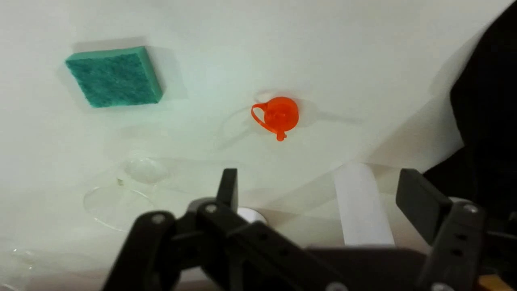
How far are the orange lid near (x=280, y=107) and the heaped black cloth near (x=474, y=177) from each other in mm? 238 mm
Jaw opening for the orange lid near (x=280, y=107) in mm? 44 mm
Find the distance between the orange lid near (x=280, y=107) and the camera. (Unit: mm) 343 mm
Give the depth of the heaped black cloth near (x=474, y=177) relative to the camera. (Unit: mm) 342 mm
